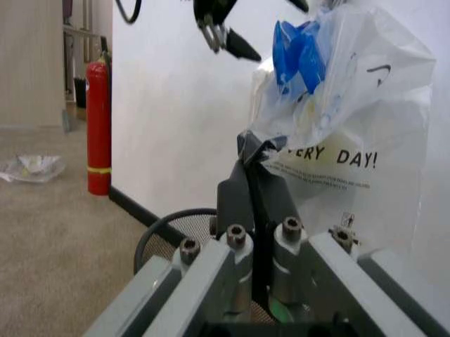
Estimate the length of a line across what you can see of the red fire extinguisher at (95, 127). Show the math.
True size ~ 10.3 cm
Edges: (87, 127), (110, 127)
Apparent size = 110 - 87 = 23 px
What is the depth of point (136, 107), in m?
0.834
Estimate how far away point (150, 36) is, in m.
0.755
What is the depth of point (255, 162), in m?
0.137
